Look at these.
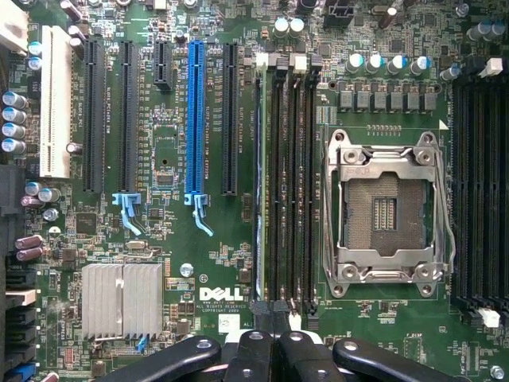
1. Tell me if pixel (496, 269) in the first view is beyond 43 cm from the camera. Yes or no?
no
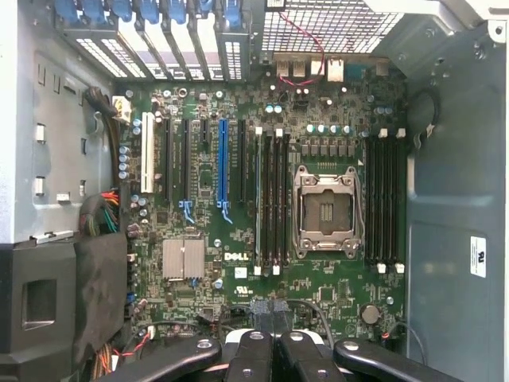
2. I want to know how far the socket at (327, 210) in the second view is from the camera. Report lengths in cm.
approx. 35.4 cm
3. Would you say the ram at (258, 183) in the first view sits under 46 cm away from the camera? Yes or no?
yes
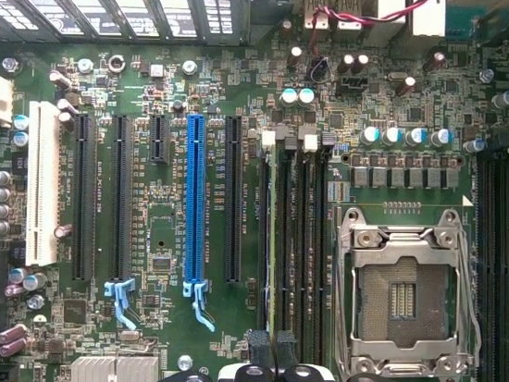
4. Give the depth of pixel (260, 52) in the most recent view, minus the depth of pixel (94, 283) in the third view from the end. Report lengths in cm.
3.1 cm
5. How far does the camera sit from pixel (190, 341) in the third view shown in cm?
approx. 20.1 cm
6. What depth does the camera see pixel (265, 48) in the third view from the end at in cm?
approx. 19.6 cm
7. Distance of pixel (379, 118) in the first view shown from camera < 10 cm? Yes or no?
no
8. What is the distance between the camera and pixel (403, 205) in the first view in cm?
approx. 19.5 cm
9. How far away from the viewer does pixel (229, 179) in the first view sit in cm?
approx. 19.1 cm
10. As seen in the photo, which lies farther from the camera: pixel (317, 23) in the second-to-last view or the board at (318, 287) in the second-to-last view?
the board at (318, 287) in the second-to-last view
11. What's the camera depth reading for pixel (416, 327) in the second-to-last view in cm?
approx. 33.6 cm
